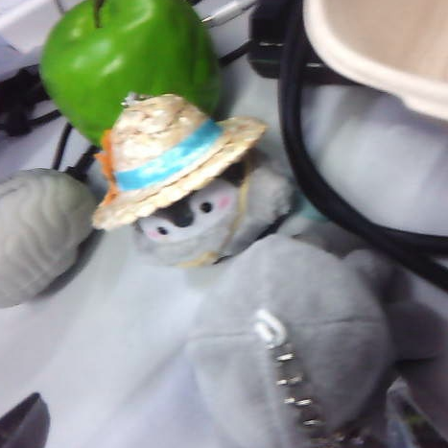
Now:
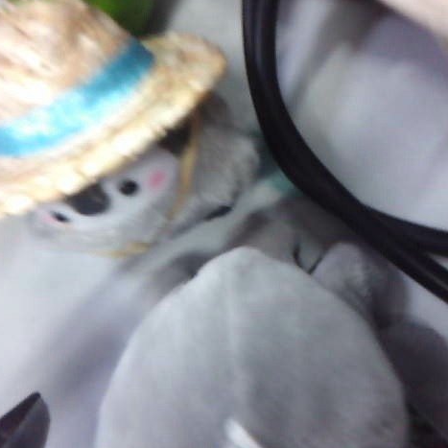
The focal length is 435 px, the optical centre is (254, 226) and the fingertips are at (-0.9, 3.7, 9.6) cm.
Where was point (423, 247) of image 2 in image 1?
[418, 250]
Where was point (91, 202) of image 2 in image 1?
[183, 218]
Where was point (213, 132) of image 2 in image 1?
[260, 172]
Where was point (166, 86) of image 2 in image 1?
[229, 141]
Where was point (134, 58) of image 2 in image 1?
[210, 128]
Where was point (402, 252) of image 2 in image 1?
[401, 251]
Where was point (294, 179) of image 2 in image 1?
[319, 208]
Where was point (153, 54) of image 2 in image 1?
[220, 126]
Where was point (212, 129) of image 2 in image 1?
[259, 170]
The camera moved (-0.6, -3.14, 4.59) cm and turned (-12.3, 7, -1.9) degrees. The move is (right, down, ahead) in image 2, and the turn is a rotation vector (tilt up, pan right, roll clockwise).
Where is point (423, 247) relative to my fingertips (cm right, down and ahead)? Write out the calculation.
Match in image 1: (418, 250)
Lens distortion: small
Without the rotation = (418, 250) rotated by (12.3, -7, 1.9) degrees = (362, 161)
Disparity in y = 161 − 247 = -86 px
Pixels from centre = 161 − 226 = -65 px
Depth = (focal length × move down − pixels from centre × move ahead) ÷ disparity = (435 × (-3.14) − (-65) × 4.59) ÷ (-86) = (-1365.9 − (-298.35)) ÷ (-86) = -1067.55 ÷ (-86) = 12.4 cm
Right of the camera = (x − centre x) × depth ÷ focal length = (423 − 254) × 12.4 ÷ 435 = 4.8 cm
Down from the camera = (y − centre y) × depth ÷ focal length = (247 − 226) × 12.4 ÷ 435 = 0.6 cm
From the fingertips = (right, down, depth) − fingertips = (4.8, 0.6, 12.4) − (-0.9, 3.7, 9.6) = (5.7, -3.1, 2.8) cm
Between the fingers? no
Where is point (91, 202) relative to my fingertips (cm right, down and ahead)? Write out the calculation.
Match in image 1: (183, 218)
Lens distortion: small
Without the rotation = (183, 218) rotated by (12.3, -7, 1.9) degrees = (126, 118)
Disparity in y = 118 − 202 = -84 px
Pixels from centre = 118 − 226 = -108 px
Depth = (focal length × move down − pixels from centre × move ahead) ÷ disparity = (435 × (-3.14) − (-108) × 4.59) ÷ (-84) = (-1365.9 − (-495.72)) ÷ (-84) = -870.18 ÷ (-84) = 10.4 cm
Right of the camera = (x − centre x) × depth ÷ focal length = (91 − 254) × 10.4 ÷ 435 = -3.9 cm
Down from the camera = (y − centre y) × depth ÷ focal length = (202 − 226) × 10.4 ÷ 435 = -0.6 cm
From the fingertips = (right, down, depth) − fingertips = (-3.9, -0.6, 10.4) − (-0.9, 3.7, 9.6) = (-3.0, -4.3, 0.8) cm
Between the fingers? no
